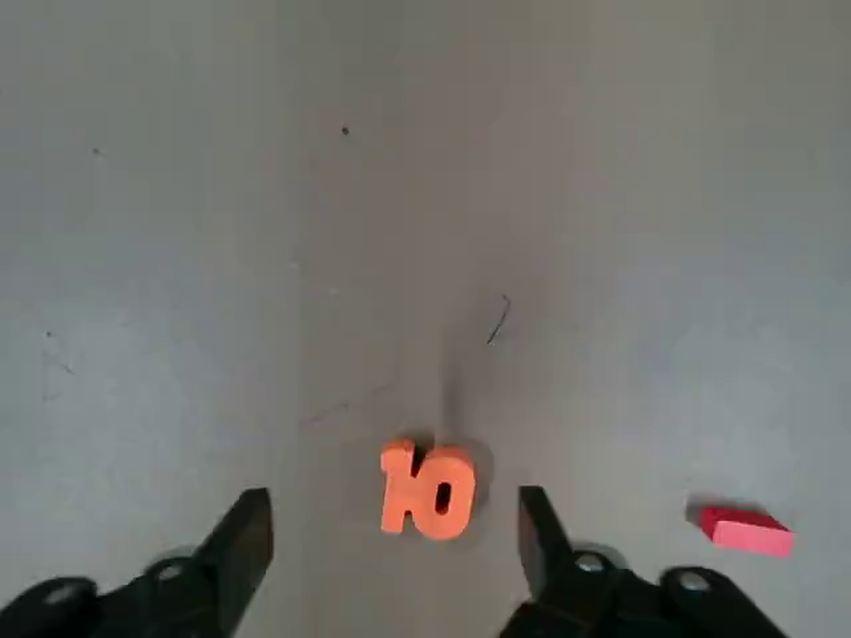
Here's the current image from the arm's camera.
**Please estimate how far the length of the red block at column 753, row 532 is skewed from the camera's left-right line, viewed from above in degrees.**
7 deg

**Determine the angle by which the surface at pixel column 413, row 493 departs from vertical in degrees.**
87 deg

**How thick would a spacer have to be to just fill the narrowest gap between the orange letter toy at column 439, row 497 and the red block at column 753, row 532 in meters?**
0.10m

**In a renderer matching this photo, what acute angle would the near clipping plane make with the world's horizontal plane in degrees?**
8 deg

